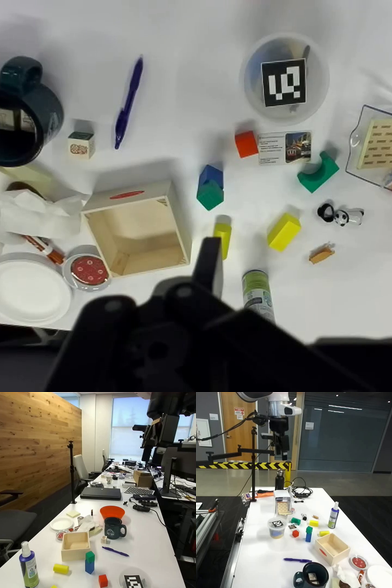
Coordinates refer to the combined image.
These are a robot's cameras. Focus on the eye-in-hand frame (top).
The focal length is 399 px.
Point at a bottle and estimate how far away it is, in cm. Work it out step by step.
Position in the image: (257, 293)
Edges: (243, 297), (270, 294)
Size in pixels = √((270 - 243)² + (297 - 294)²) = 27 px
Real size ≈ 4.6 cm
Depth = focal length × real size / size in pixels = 399 × 4.6 / 27 = 68.0 cm
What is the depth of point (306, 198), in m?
0.682
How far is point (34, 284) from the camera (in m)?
0.714
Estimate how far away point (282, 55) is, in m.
0.577
